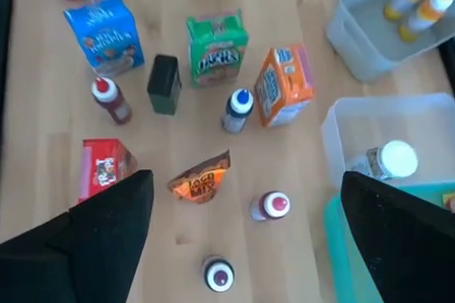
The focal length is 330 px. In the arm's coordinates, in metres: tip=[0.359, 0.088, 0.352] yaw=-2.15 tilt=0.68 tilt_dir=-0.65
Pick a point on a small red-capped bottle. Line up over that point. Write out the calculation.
Small red-capped bottle: at (269, 206)
Spot straight below the gripper: (212, 226)
Offset right in the image ≈ 0.062 m
Offset up in the image ≈ 0.019 m
Image right, in the arm's axes = (cos(yaw), sin(yaw)) = (cos(-2.15), sin(-2.15)) = (-0.547, -0.837)
Image up, in the arm's axes = (-sin(yaw), cos(yaw)) = (0.837, -0.547)
Move = offset right × image right + offset up × image up = 0.062 × (-0.547, -0.837) + 0.019 × (0.837, -0.547) = (-0.018, -0.062) m
Goal = tip + move = (0.359, 0.088) + (-0.018, -0.062) = (0.341, 0.026) m
Distance to move = √((-0.018)² + (-0.062)²) = 0.065 m
Lined up to begin with (within 0.02 m)? 0.065 ≥ 0.02, so no
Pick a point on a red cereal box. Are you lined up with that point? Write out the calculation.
Red cereal box: at (110, 163)
Spot straight below the gripper: (212, 226)
Offset right in the image ≈ -0.113 m
Offset up in the image ≈ 0.058 m
Image right, in the arm's axes = (cos(yaw), sin(yaw)) = (cos(-2.15), sin(-2.15)) = (-0.547, -0.837)
Image up, in the arm's axes = (-sin(yaw), cos(yaw)) = (0.837, -0.547)
Move = offset right × image right + offset up × image up = -0.113 × (-0.547, -0.837) + 0.058 × (0.837, -0.547) = (0.110, 0.063) m
Goal = tip + move = (0.359, 0.088) + (0.110, 0.063) = (0.469, 0.151) m
Distance to move = √(0.110² + 0.063²) = 0.127 m
Lined up (within 0.02 m)? 0.127 ≥ 0.02, so no
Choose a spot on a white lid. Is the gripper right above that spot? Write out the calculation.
White lid: at (398, 156)
Spot straight below the gripper: (212, 226)
Offset right in the image ≈ 0.218 m
Offset up in the image ≈ 0.077 m
Image right, in the arm's axes = (cos(yaw), sin(yaw)) = (cos(-2.15), sin(-2.15)) = (-0.547, -0.837)
Image up, in the arm's axes = (-sin(yaw), cos(yaw)) = (0.837, -0.547)
Move = offset right × image right + offset up × image up = 0.218 × (-0.547, -0.837) + 0.077 × (0.837, -0.547) = (-0.055, -0.225) m
Goal = tip + move = (0.359, 0.088) + (-0.055, -0.225) = (0.304, -0.137) m
Distance to move = √((-0.055)² + (-0.225)²) = 0.232 m
Lined up (within 0.02 m)? 0.232 ≥ 0.02, so no
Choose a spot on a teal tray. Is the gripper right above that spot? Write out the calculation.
Teal tray: at (350, 297)
Spot straight below the gripper: (212, 226)
Offset right in the image ≈ 0.170 m
Offset up in the image ≈ -0.087 m
Image right, in the arm's axes = (cos(yaw), sin(yaw)) = (cos(-2.15), sin(-2.15)) = (-0.547, -0.837)
Image up, in the arm's axes = (-sin(yaw), cos(yaw)) = (0.837, -0.547)
Move = offset right × image right + offset up × image up = 0.170 × (-0.547, -0.837) + (-0.087) × (0.837, -0.547) = (-0.166, -0.095) m
Goal = tip + move = (0.359, 0.088) + (-0.166, -0.095) = (0.193, -0.007) m
Distance to move = √((-0.166)² + (-0.095)²) = 0.191 m
Lined up (within 0.02 m)? 0.191 ≥ 0.02, so no
